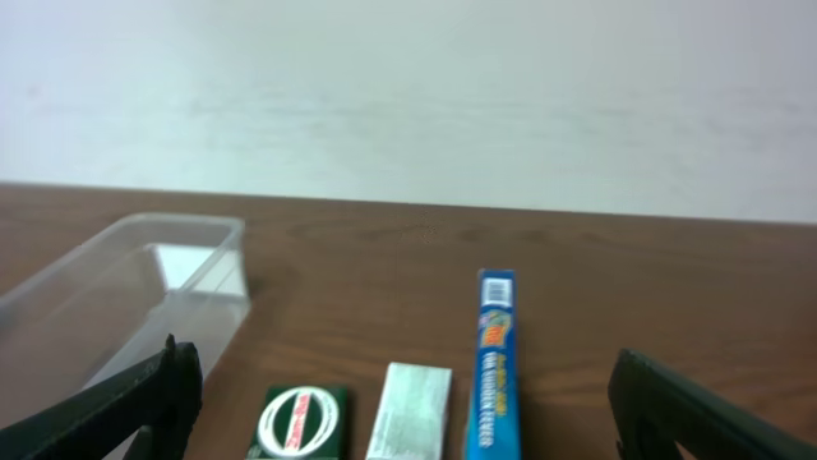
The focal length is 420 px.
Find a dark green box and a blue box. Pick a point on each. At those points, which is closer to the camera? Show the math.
Dark green box: pixel (299, 427), depth ≈ 29.2 cm
Blue box: pixel (492, 396), depth ≈ 21.7 cm
Depths: 21.7 < 29.2
Closer to the camera: blue box
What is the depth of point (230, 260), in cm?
38.9
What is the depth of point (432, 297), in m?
0.457
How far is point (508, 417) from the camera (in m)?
0.206
